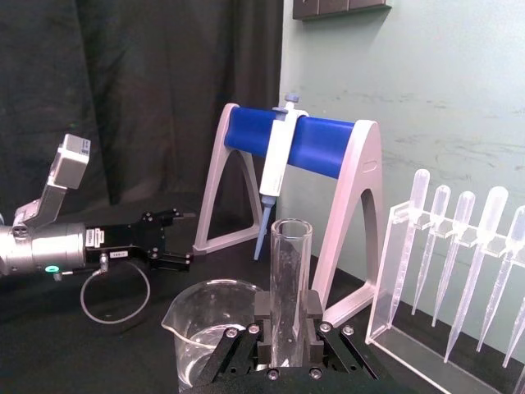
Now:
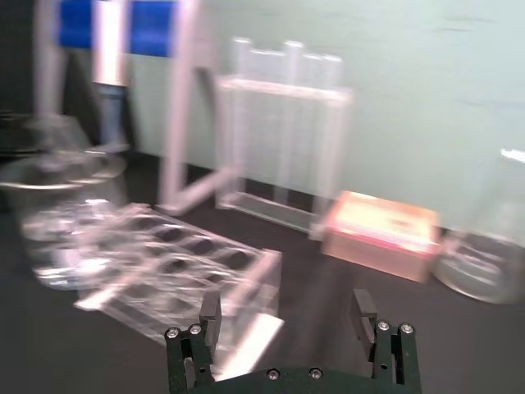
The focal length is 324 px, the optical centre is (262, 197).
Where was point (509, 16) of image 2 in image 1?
out of view
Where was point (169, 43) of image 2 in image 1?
[335, 163]
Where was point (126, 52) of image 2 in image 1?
[288, 163]
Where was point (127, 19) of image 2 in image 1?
[295, 134]
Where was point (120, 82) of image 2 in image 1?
[278, 193]
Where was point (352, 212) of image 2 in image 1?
out of view
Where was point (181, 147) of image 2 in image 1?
[332, 271]
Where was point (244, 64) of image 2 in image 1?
[417, 194]
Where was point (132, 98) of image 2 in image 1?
hidden
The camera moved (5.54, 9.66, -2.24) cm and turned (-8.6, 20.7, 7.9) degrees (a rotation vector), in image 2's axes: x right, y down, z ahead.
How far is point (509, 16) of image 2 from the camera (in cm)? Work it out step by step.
Same point in image 1: out of view, so can't triangulate
Depth by eye: about 53.1 cm
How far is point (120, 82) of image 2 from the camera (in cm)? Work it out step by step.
Same point in image 1: (278, 193)
Lens distortion: small
Without the rotation = (278, 193) rotated by (8.6, -20.7, -7.9) degrees = (153, 148)
Parallax in y = 148 - 82 = 66 px
Pixels from centre = 148 - 197 = -49 px
Depth = (focal length * move down - pixels from centre * move ahead) / parallax = (324 * 9.66 - (-49) * (-2.24)) / 66 = (3129.84 - 109.76) / 66 = 3020.08 / 66 = 45.8 cm
